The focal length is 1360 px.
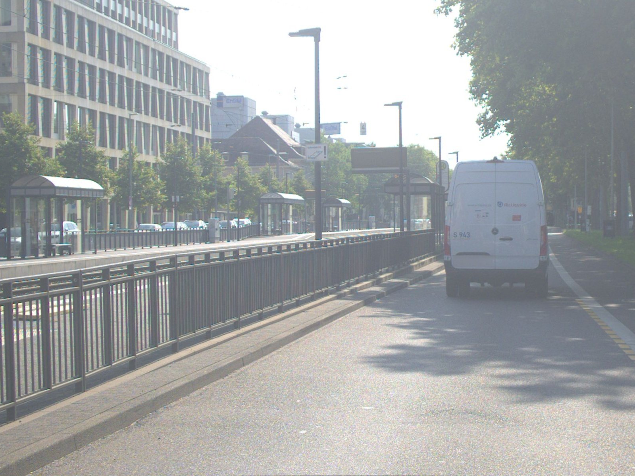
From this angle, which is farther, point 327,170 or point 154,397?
point 327,170

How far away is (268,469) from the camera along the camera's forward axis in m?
8.29

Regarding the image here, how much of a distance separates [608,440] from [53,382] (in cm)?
399

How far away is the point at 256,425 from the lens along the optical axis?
32.6ft

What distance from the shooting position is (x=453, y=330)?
728 inches

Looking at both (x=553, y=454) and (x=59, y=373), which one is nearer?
(x=553, y=454)

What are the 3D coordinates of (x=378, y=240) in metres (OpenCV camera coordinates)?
(1.30, 0.05, 28.77)

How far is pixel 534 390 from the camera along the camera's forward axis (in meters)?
12.2

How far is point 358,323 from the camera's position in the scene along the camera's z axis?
63.8ft

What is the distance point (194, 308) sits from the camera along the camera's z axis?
13798 mm

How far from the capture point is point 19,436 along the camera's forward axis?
8.77 meters

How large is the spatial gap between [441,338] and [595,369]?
136 inches

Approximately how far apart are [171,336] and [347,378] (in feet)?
5.62

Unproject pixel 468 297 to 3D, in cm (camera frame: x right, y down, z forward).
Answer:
(287, 113, 2595)

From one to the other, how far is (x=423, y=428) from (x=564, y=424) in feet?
3.73

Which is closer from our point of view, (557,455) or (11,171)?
(557,455)

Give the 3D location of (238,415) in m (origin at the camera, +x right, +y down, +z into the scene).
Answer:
(-0.60, 1.34, 10.33)

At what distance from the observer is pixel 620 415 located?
10663 millimetres

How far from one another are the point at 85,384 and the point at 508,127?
171 ft

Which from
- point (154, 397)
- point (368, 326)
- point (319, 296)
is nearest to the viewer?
point (154, 397)

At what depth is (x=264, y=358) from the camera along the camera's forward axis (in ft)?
45.9

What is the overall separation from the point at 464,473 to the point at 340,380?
4.56 meters

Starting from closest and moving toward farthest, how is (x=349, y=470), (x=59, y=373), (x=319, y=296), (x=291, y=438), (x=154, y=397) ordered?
1. (x=349, y=470)
2. (x=291, y=438)
3. (x=154, y=397)
4. (x=59, y=373)
5. (x=319, y=296)
